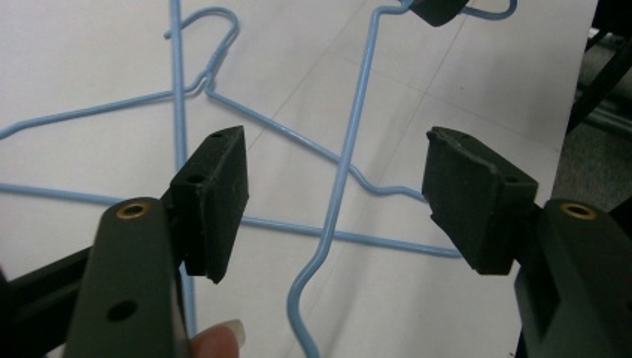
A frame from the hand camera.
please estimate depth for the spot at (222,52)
10.8 inches
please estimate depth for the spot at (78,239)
7.8 inches
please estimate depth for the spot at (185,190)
3.0 inches
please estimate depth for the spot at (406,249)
7.9 inches
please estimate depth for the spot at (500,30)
11.7 inches
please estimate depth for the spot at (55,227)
7.9 inches
